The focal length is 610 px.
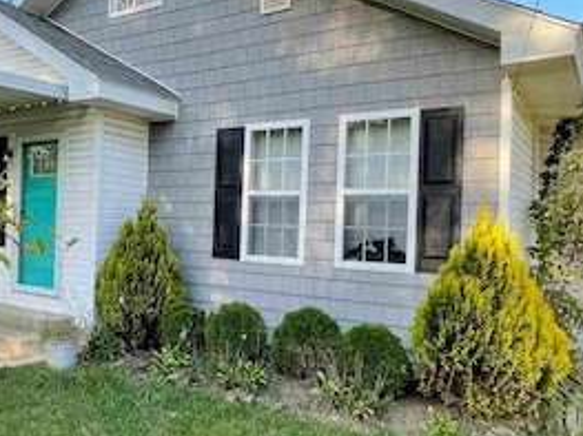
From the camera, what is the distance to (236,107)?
22.9 ft

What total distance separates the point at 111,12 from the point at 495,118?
5093 mm

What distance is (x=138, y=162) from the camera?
7399 millimetres

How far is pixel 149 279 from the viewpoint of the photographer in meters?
6.60

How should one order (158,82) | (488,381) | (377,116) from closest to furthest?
1. (488,381)
2. (377,116)
3. (158,82)

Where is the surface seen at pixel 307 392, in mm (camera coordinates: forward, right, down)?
(5722, 94, 1626)

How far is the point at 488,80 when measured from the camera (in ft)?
19.0

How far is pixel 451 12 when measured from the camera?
5.57 m

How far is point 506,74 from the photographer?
5.69 metres

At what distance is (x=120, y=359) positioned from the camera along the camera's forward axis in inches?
251

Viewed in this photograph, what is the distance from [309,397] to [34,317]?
3.73 m

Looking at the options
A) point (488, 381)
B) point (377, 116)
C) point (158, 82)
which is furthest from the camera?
point (158, 82)

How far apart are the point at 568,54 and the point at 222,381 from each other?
397 cm

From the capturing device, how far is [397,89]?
6202mm

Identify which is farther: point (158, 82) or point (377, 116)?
point (158, 82)

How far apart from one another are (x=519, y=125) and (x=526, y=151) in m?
0.77

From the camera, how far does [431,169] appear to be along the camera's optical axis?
19.6ft

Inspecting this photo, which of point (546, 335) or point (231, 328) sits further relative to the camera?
point (231, 328)

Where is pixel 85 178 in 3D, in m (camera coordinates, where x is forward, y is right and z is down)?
(6.96, -2.50, -0.48)

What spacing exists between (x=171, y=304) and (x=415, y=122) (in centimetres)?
317

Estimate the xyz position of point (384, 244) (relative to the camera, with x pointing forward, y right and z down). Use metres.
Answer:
(6.20, 0.85, 0.26)

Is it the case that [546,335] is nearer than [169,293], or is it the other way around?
[546,335]

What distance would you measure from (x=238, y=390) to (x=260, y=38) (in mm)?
3844
